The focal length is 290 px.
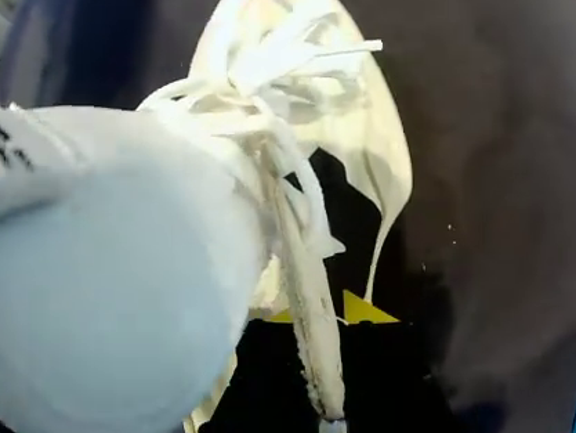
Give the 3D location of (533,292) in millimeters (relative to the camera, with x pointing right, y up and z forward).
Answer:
(185, -67, 160)

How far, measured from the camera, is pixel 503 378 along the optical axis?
0.166 meters

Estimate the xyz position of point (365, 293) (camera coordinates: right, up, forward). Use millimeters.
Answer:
(49, -51, 181)

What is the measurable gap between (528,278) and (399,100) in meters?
0.167

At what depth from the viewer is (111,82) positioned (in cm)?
20.7

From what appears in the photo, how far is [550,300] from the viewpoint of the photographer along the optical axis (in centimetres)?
15.7

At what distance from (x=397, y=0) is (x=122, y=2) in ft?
0.890

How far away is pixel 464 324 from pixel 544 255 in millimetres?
85

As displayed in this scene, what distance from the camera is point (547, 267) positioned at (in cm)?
15.6

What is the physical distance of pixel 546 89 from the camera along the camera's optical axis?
0.147m

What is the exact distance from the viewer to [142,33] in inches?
7.86

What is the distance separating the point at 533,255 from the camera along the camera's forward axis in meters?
0.159

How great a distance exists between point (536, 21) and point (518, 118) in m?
0.112

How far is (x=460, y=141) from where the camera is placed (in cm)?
16.5

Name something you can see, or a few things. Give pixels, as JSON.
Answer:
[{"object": "lifted white tongue", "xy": [82, 262]}]
